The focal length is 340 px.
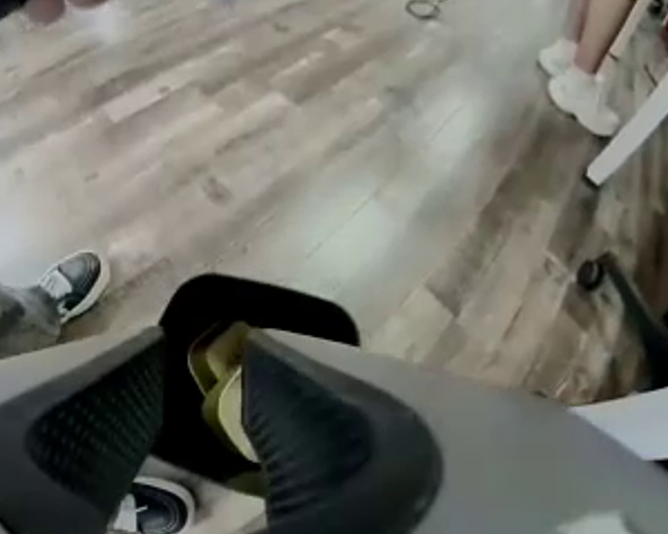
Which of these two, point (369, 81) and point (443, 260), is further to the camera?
point (369, 81)

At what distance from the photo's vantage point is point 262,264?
67.8 cm

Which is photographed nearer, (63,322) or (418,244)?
(63,322)

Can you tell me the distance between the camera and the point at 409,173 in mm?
849

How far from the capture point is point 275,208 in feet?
2.389

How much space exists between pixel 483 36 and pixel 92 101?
58.03 inches

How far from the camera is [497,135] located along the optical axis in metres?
0.976

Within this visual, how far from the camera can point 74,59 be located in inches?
28.65

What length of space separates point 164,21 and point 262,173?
0.770 meters

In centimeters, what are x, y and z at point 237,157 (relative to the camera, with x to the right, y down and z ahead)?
(-21.7, -25.4, 74.8)

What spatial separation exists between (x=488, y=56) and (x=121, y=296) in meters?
1.413

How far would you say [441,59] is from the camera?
1.068 meters

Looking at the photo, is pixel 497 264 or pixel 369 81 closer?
pixel 497 264

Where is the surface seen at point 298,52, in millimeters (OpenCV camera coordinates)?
(-73, -661, 934)

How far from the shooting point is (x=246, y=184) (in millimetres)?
729

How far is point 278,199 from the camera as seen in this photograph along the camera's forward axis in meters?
0.736

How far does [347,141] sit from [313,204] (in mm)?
211

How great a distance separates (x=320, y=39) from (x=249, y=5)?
1.100 feet

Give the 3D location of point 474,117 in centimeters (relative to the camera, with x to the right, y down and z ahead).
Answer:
(44.3, -41.2, 98.5)

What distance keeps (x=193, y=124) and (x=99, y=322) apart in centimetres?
53.5

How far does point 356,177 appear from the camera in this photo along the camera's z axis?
0.807 m
